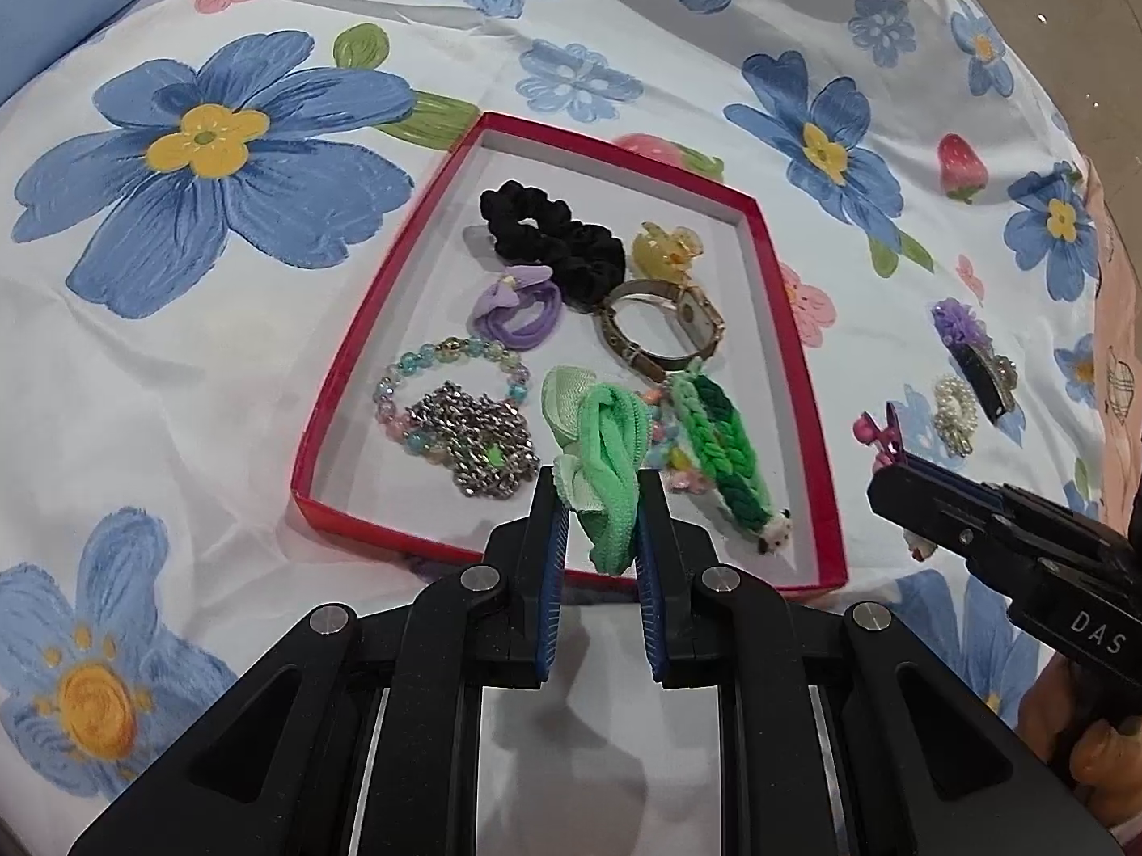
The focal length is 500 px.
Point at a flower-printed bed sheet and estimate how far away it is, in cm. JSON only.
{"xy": [196, 196], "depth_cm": 19.4}
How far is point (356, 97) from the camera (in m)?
0.280
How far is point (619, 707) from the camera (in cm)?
12.0
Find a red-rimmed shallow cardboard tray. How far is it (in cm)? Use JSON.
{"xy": [357, 487], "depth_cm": 16.2}
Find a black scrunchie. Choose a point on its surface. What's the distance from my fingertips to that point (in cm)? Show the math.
Where the fingertips would meet: at (595, 487), depth ≈ 13.1 cm
Black scrunchie: at (586, 257), depth ≈ 27.2 cm
Forward = object depth - fingertip depth = 27.2 - 13.1 = 14.1 cm
Right of the fingertips ≈ -0.5 cm
Down from the fingertips ≈ -9.0 cm
Total distance = sqrt(forward^2 + right^2 + down^2) = sqrt(14.1^2 + (-0.5)^2 + (-9.0)^2) = 16.7 cm
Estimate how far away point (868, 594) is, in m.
0.188
